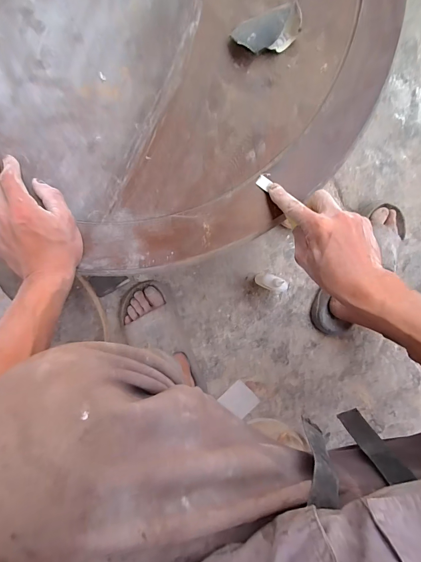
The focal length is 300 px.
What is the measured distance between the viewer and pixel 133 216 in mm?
390

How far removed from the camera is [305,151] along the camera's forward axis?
39.8 centimetres

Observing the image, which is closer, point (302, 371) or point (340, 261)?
point (340, 261)

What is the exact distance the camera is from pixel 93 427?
0.540 ft

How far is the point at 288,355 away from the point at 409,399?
11.88 inches

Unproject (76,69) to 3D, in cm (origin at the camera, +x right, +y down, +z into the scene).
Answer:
(-16.6, -26.2, 37.9)

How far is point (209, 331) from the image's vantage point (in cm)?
63.7

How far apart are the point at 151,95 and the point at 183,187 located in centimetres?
12.0

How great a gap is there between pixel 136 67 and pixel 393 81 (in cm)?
57.3

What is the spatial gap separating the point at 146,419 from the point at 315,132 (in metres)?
0.392

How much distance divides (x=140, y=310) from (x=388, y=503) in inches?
18.63

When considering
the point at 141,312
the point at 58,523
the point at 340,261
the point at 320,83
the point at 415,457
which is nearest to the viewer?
the point at 58,523

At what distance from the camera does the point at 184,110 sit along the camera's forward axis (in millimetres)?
388

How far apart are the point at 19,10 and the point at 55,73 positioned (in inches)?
3.41

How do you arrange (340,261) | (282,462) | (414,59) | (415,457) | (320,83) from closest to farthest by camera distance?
1. (282,462)
2. (340,261)
3. (415,457)
4. (320,83)
5. (414,59)

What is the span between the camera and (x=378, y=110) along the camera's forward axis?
0.644m

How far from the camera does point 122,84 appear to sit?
383 millimetres

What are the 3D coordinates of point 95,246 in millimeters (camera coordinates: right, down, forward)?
(-147, -44, 390)

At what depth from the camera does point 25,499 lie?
0.476 feet

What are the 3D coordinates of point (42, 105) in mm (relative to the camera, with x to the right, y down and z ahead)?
(-207, -216, 378)

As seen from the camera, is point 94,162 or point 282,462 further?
point 94,162

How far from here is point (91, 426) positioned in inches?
6.46

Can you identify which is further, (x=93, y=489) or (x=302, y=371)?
(x=302, y=371)
